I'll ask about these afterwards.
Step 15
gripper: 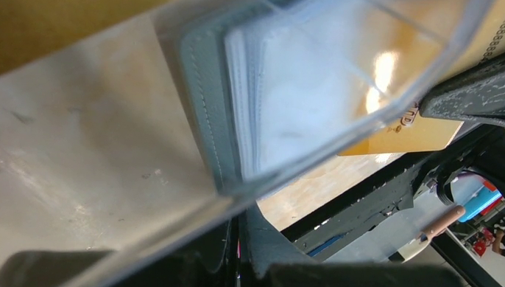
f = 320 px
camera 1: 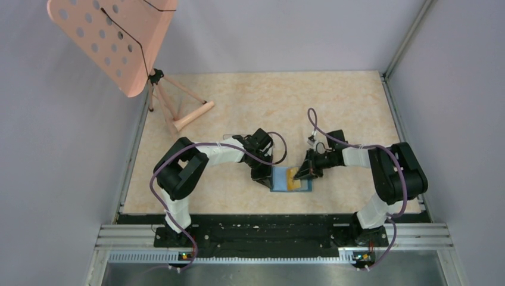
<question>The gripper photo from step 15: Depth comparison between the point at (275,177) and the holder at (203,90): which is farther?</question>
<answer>point at (275,177)</answer>
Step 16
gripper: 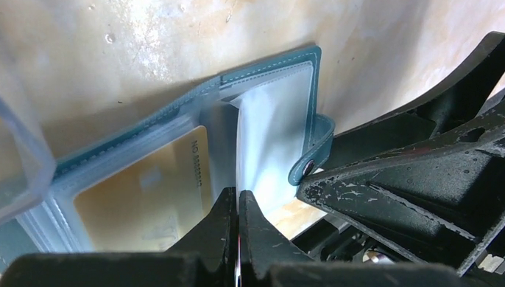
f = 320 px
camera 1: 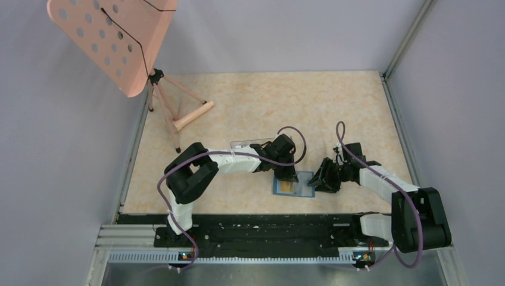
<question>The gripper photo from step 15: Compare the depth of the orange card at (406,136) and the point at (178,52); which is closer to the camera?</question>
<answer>point at (178,52)</answer>
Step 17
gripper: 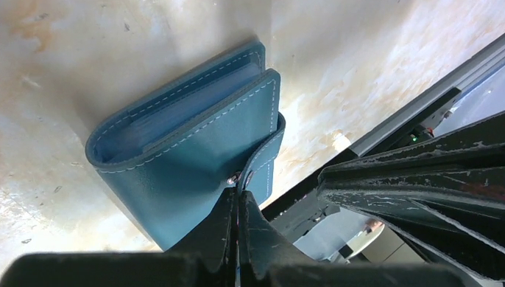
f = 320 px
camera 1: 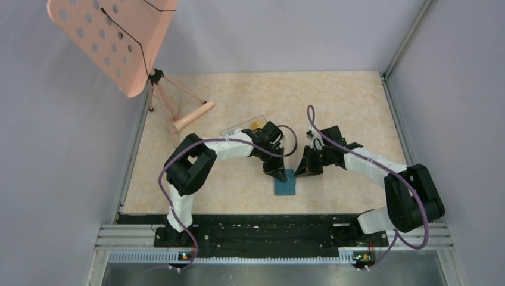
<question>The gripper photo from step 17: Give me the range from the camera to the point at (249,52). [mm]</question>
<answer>125</answer>
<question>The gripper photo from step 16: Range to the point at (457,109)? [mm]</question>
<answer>176</answer>
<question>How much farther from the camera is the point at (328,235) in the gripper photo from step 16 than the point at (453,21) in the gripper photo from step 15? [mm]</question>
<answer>183</answer>
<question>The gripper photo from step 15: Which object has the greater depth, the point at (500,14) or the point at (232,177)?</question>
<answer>point at (232,177)</answer>
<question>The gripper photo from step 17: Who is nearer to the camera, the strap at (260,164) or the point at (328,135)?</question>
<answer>strap at (260,164)</answer>
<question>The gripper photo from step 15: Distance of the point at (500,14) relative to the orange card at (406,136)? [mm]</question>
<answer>57</answer>
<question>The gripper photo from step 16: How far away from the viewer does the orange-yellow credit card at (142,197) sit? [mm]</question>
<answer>137</answer>
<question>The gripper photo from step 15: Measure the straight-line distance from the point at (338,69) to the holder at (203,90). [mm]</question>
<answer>48</answer>
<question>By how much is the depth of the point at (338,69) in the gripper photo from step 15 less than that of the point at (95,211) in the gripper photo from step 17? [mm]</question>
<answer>22</answer>
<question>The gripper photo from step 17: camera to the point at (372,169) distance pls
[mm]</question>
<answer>123</answer>
